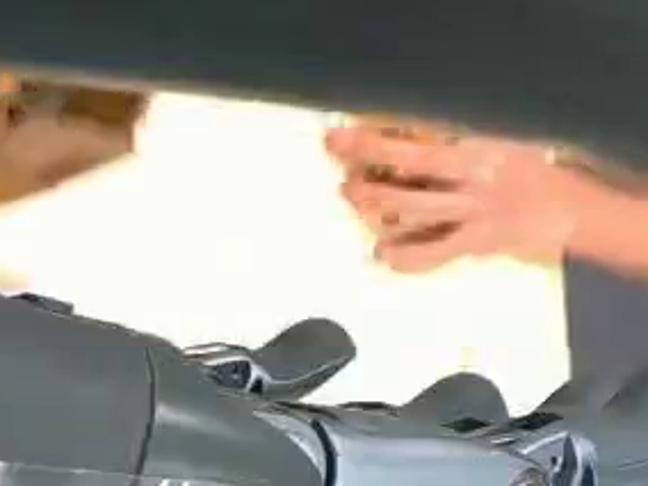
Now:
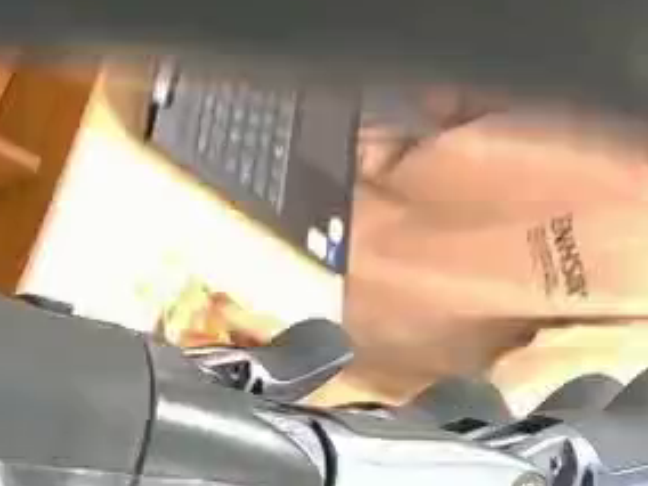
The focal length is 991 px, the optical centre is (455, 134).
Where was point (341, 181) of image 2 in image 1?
out of view
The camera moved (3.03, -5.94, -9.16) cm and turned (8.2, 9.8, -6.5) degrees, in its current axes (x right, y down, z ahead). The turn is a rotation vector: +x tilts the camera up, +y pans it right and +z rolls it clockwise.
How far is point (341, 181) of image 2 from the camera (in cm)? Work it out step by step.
In image 1: out of view, so can't triangulate
Depth by eye ≈ 92.6 cm
